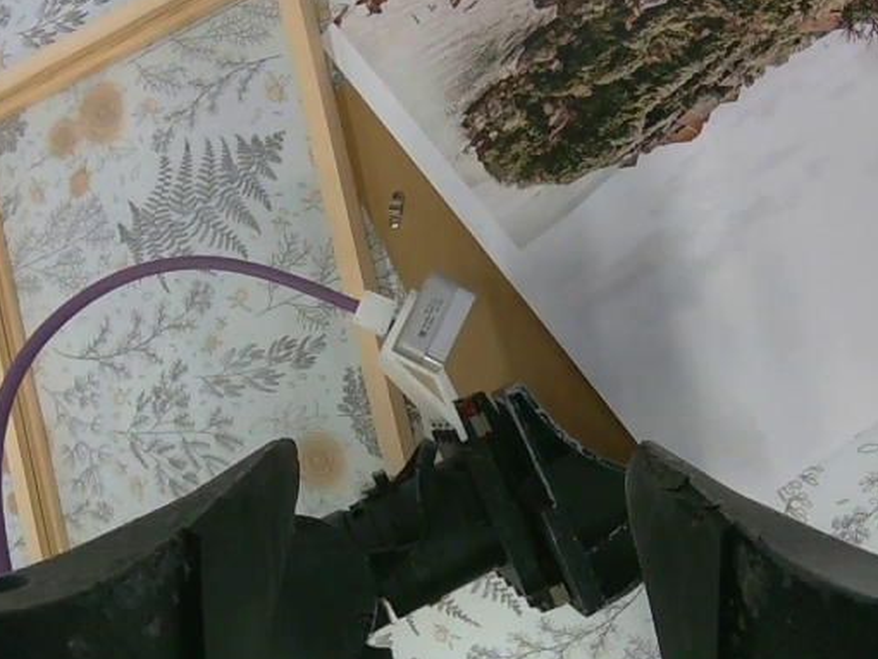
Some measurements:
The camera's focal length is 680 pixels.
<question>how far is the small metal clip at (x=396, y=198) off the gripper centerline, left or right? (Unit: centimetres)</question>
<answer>left: 4.0 cm</answer>
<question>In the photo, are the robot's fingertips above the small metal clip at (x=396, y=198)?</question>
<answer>no</answer>
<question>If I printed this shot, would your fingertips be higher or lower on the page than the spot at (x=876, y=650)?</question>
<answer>higher</answer>
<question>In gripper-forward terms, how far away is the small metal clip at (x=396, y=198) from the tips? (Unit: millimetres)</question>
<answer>279 mm</answer>
